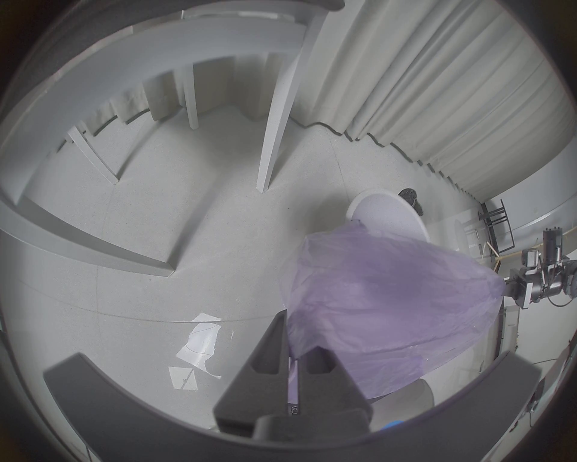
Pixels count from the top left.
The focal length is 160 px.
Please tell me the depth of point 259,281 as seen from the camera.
Approx. 0.372 m.
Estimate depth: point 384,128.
Approx. 0.629 m.
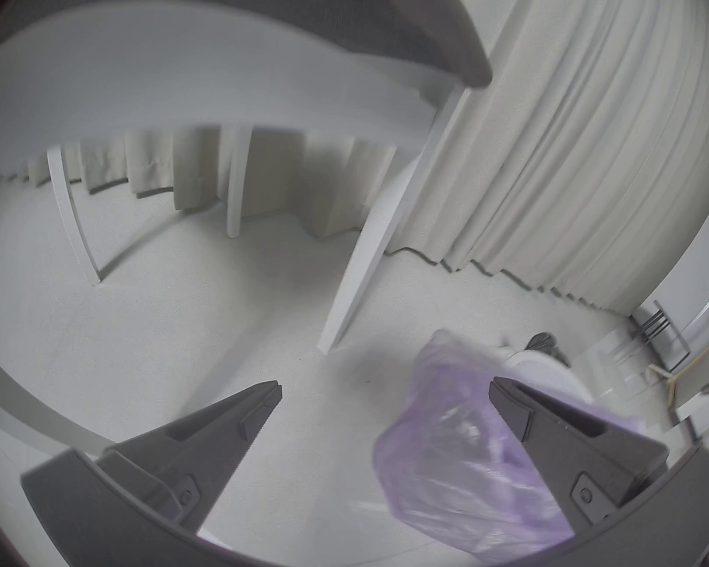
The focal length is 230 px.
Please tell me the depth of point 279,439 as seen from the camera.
Approx. 0.285 m.
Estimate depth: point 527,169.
Approx. 0.487 m.
